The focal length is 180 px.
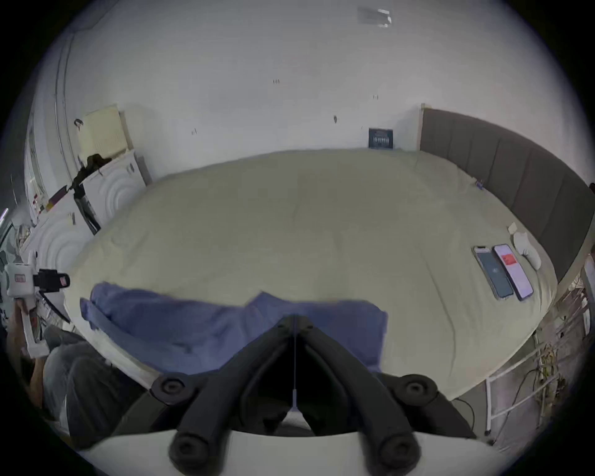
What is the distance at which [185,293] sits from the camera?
286mm

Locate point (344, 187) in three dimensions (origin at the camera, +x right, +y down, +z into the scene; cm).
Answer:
(14.5, -15.5, 51.6)

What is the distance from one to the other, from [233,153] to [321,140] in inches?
24.10

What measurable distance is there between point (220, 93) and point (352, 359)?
1.35 meters

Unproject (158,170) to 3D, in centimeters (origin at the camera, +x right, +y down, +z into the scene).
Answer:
(-120.5, -59.1, 114.6)

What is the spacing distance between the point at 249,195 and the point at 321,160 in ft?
1.40

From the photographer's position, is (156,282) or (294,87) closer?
(156,282)

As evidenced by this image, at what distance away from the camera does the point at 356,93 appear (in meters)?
0.81

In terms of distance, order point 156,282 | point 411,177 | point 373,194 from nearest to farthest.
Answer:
point 156,282 < point 373,194 < point 411,177

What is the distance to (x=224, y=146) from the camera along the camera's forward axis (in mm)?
1060

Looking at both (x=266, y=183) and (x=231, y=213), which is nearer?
(x=231, y=213)

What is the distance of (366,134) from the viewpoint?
97.7 cm

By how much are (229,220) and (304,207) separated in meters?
0.20

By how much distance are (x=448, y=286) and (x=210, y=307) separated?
411mm

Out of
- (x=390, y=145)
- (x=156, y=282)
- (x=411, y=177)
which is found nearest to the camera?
(x=156, y=282)

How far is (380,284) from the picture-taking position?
0.27m

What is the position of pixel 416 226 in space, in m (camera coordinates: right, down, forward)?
(0.274, -0.026, 0.348)

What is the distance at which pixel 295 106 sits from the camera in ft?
2.93

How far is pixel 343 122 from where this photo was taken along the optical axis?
942 mm

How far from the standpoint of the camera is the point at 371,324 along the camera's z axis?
21.4 centimetres

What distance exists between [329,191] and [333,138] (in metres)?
0.73

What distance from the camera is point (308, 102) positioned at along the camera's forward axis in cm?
87.2
